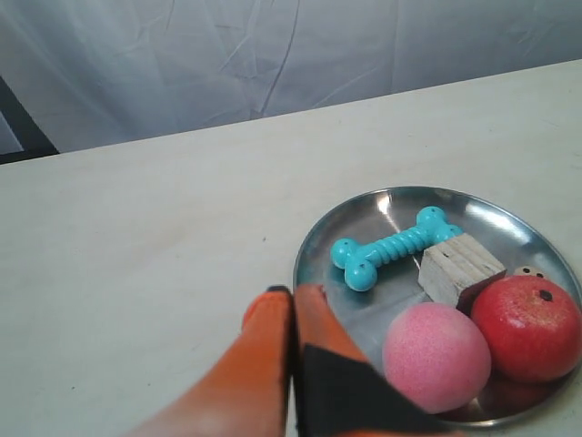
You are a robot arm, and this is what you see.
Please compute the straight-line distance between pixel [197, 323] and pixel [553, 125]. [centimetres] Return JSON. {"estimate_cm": 54.5}
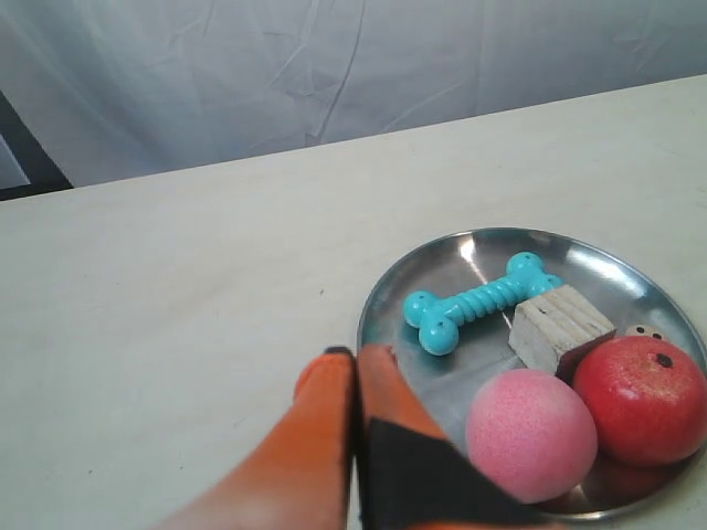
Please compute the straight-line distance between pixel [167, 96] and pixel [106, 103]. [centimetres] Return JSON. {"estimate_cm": 8.7}
